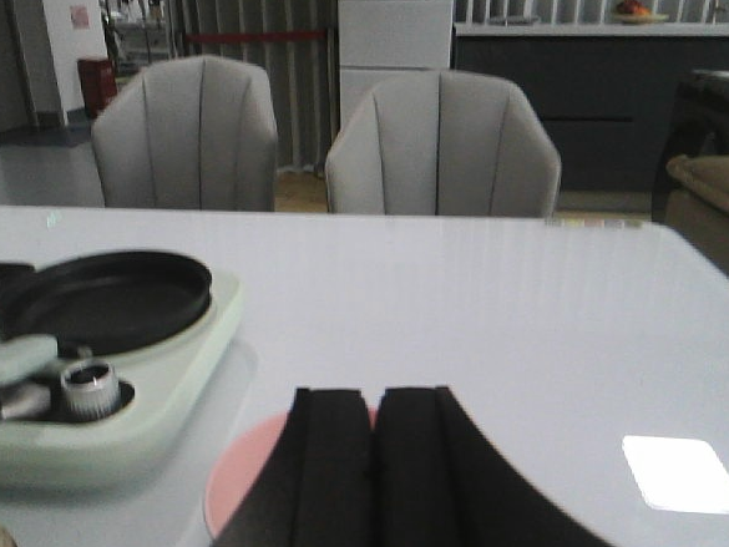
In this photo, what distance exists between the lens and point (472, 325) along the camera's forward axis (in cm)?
61.8

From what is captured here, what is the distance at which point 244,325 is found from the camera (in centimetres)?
61.4

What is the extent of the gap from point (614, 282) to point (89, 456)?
58.0 centimetres

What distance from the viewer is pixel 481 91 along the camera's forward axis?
130.7 cm

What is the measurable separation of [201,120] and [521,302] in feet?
4.00

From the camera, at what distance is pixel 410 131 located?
1.33 m

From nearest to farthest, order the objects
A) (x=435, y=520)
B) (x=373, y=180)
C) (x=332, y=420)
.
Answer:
1. (x=435, y=520)
2. (x=332, y=420)
3. (x=373, y=180)

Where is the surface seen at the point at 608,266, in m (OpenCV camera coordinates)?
(0.299, -0.009, 0.758)

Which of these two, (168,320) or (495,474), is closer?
(495,474)

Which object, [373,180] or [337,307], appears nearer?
[337,307]

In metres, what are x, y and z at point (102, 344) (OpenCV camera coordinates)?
(-0.186, 0.050, 0.438)

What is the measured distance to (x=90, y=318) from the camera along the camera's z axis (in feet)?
1.68

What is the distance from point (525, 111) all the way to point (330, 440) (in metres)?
1.26

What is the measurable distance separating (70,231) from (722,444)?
2.657 ft

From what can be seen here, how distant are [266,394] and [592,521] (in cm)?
25.9

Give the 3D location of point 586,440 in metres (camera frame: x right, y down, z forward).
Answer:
(0.164, 0.123, 0.458)

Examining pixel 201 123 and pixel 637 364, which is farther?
pixel 201 123

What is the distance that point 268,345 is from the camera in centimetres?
57.9

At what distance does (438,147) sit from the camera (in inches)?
52.95

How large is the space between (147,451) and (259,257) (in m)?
0.42

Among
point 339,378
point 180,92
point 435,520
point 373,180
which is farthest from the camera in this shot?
point 180,92

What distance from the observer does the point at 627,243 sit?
82.9 cm

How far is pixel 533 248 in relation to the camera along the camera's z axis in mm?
813
